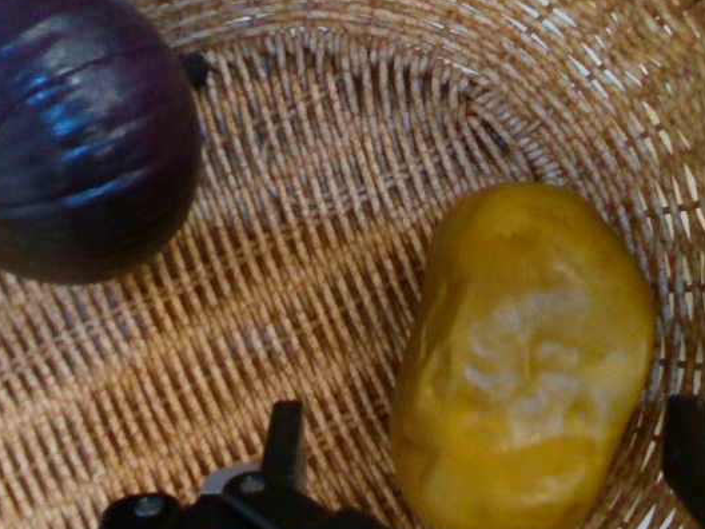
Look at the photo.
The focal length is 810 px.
Estimate the camera's range to the surface at (496, 90). In centimetres, please. Leave out the unit.
24.0

depth check: the surface at (321, 290) vs the dark purple onion located at (42, 123), which is farther
surface at (321, 290)

From where this photo was taken, how far away is the yellow pepper located at (524, 362) (centimetres)? Leave out the unit.
19.1

I want to know how far the surface at (194, 286) is from the camera. In centimetres, please. Leave out the unit.
24.5

